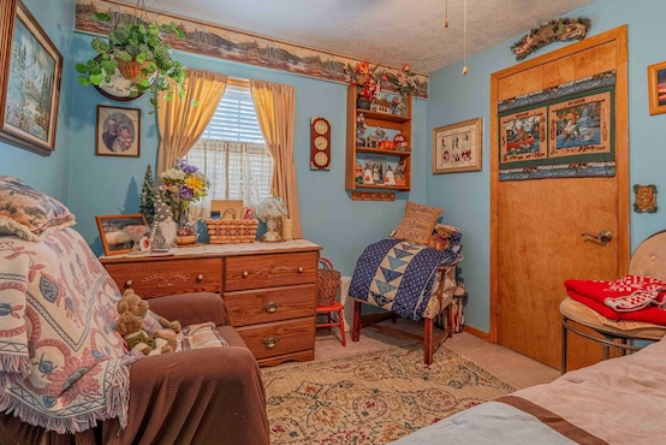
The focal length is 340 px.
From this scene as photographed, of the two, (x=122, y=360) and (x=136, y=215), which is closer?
(x=122, y=360)

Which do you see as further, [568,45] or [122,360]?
[568,45]

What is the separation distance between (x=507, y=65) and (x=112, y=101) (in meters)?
3.22

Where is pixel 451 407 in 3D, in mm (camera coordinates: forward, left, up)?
(1999, -711, -1101)

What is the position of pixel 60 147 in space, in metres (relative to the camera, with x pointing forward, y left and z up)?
(2.24, 1.76, 0.49)

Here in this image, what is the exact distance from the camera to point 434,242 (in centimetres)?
313

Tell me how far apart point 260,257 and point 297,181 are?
102 centimetres

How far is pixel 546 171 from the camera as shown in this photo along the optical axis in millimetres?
2585

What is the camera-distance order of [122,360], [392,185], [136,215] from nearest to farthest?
[122,360] → [136,215] → [392,185]

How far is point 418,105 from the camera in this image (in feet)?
12.2

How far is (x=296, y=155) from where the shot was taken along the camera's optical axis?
318 centimetres

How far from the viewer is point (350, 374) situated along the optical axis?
238 centimetres

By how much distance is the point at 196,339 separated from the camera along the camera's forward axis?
1642 mm

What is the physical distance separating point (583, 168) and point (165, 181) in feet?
9.85

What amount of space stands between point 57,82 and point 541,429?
2.71 metres

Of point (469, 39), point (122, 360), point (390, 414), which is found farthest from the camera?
point (469, 39)

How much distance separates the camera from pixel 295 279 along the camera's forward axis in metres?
2.54

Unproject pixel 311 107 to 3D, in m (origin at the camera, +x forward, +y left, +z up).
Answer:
(3.22, 0.19, 1.10)

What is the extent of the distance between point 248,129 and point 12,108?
5.57 feet

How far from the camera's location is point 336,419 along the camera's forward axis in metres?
1.90

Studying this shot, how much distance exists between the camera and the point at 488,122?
3047mm

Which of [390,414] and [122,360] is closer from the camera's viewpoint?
[122,360]

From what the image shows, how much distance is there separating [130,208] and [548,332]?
337 cm
